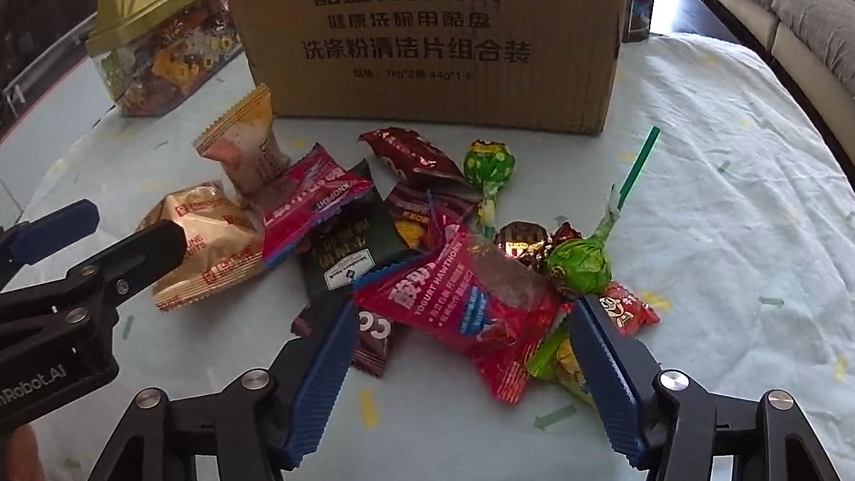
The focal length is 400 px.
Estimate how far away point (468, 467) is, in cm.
11.0
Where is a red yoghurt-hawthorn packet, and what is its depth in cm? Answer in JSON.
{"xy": [467, 294], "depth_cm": 12.3}
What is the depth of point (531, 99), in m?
0.214
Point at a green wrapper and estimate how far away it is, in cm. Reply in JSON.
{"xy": [489, 163], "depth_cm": 18.6}
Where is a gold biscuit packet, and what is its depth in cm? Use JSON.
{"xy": [223, 236], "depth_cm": 15.3}
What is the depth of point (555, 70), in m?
0.198
